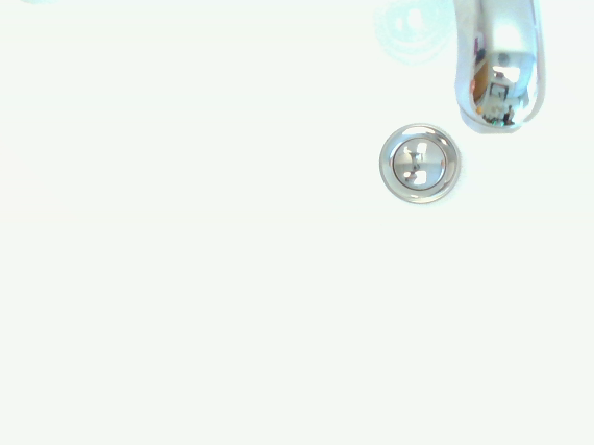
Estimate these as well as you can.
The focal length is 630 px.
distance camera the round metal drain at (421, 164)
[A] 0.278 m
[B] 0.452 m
[B] 0.452 m

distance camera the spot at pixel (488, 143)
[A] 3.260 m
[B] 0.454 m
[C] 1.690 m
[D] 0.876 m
[B] 0.454 m

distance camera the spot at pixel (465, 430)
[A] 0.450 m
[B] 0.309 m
[A] 0.450 m

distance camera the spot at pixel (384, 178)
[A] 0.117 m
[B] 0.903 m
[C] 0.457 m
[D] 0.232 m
[C] 0.457 m

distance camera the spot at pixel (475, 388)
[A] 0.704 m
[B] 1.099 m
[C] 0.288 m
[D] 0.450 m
[D] 0.450 m

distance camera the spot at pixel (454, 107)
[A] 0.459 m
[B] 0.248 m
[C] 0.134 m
[A] 0.459 m

